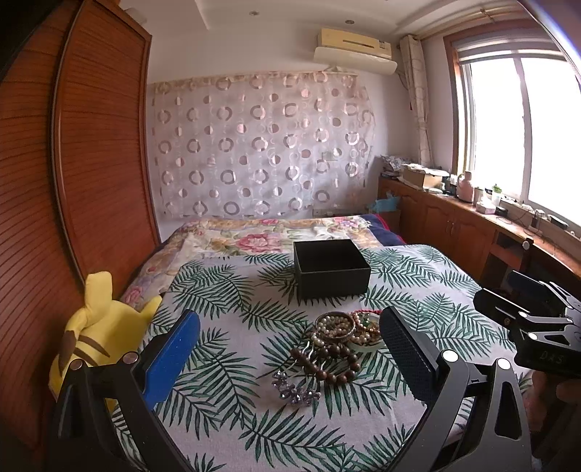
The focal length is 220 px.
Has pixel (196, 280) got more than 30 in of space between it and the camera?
no
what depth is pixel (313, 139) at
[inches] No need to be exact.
79 in
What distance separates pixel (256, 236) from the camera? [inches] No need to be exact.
54 in
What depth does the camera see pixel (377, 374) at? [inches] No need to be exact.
9 in
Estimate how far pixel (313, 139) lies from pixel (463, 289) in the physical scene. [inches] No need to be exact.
79 in
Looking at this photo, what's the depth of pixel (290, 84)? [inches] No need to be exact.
69 in
